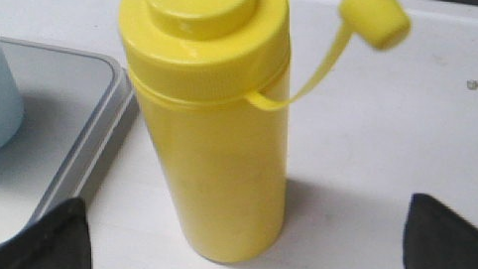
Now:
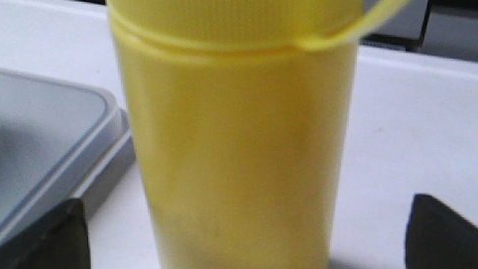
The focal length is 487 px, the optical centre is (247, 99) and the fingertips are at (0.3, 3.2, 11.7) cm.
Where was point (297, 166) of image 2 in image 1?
[255, 152]
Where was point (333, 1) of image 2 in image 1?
[270, 67]
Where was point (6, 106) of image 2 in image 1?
[35, 75]
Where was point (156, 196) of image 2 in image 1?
[166, 166]
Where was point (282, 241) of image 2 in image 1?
[249, 191]
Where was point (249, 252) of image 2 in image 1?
[229, 199]
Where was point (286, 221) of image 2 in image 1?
[251, 181]
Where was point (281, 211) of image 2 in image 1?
[247, 176]
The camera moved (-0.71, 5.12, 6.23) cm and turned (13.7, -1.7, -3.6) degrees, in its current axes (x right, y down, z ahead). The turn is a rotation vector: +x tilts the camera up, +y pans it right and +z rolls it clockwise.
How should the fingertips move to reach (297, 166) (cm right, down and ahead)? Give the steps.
In image 1: (255, 152)
Lens distortion: small
With the camera's turn undone = (255, 152) rotated by (-13.7, 1.7, 3.6) degrees = (263, 276)
Disparity in y = 276 - 166 = 110 px
Pixels from centre = 276 - 99 = 177 px
Depth = (focal length · move down - pixels from centre · move ahead) / disparity = (487 · 5.12 - 177 · 6.23) / 110 = (2493.44 - 1102.71) / 110 = 1390.73 / 110 = 12.6 cm
Right of the camera = (x - centre x) · depth / focal length = (297 - 247) · 12.6 / 487 = 1.3 cm
Down from the camera = (y - centre y) · depth / focal length = (166 - 99) · 12.6 / 487 = 1.7 cm
From the fingertips = (right, down, depth) - fingertips = (1.3, 1.7, 12.6) - (0.3, 3.2, 11.7) = (1.0, -1.5, 0.9) cm
Between the fingers? maybe
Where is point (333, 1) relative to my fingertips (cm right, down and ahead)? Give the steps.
In image 1: (270, 67)
Lens distortion: small
With the camera's turn undone = (270, 67) rotated by (-13.7, 1.7, 3.6) degrees = (283, 186)
Disparity in y = 186 - 1 = 185 px
Pixels from centre = 186 - 99 = 87 px
Depth = (focal length · move down - pixels from centre · move ahead) / disparity = (487 · 5.12 - 87 · 6.23) / 185 = (2493.44 - 542.01) / 185 = 1951.43 / 185 = 10.5 cm
Right of the camera = (x - centre x) · depth / focal length = (333 - 247) · 10.5 / 487 = 1.9 cm
Down from the camera = (y - centre y) · depth / focal length = (1 - 99) · 10.5 / 487 = -2.1 cm
From the fingertips = (right, down, depth) - fingertips = (1.9, -2.1, 10.5) - (0.3, 3.2, 11.7) = (1.6, -5.3, -1.2) cm
Between the fingers? no
